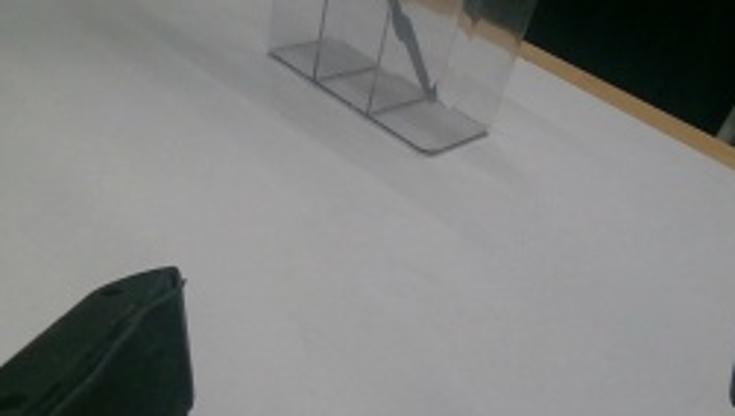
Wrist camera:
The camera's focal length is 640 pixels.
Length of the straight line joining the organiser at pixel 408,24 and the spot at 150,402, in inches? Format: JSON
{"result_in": 9.7}
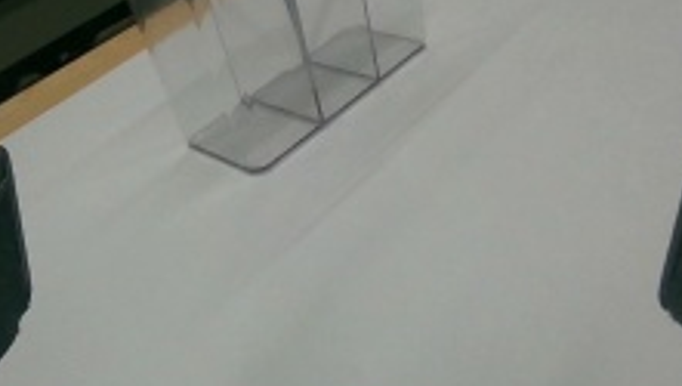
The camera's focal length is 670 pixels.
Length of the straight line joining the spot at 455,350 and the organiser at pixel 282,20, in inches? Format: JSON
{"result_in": 6.0}
